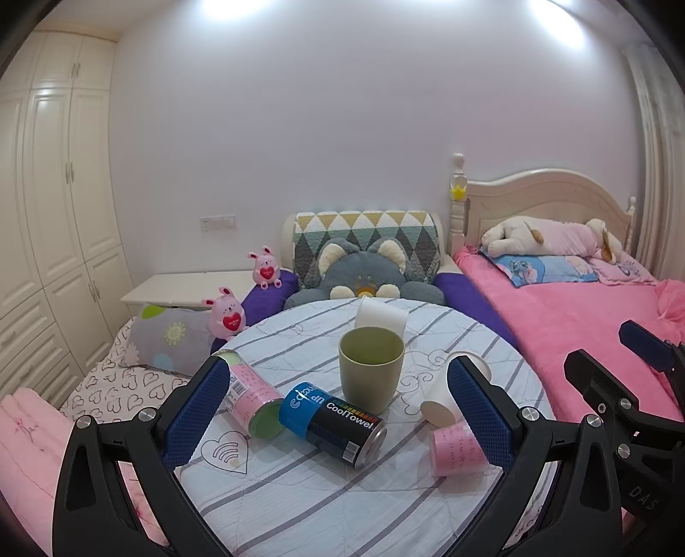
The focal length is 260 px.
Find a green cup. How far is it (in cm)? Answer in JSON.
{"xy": [371, 370], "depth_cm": 26.9}
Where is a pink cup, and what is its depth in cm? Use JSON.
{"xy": [457, 448], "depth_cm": 20.0}
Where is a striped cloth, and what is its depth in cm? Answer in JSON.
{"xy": [300, 497], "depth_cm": 20.4}
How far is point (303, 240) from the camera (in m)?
1.176
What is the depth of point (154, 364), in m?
0.935
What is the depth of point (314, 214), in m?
1.244
